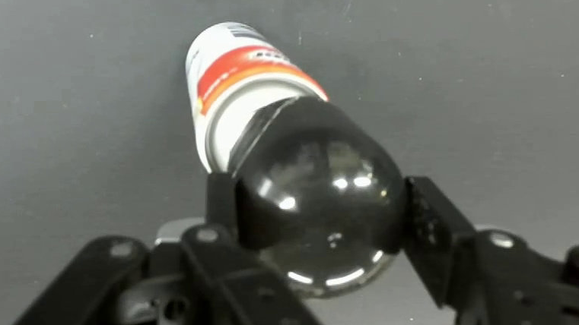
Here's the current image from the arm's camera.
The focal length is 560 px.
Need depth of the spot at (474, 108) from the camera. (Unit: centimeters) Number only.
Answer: 38.2
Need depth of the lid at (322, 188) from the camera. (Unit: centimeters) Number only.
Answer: 15.1
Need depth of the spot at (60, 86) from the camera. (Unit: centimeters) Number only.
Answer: 31.7
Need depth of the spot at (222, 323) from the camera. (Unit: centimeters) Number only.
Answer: 9.9
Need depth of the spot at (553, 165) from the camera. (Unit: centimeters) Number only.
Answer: 41.2
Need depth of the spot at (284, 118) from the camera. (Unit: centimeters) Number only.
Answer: 16.9
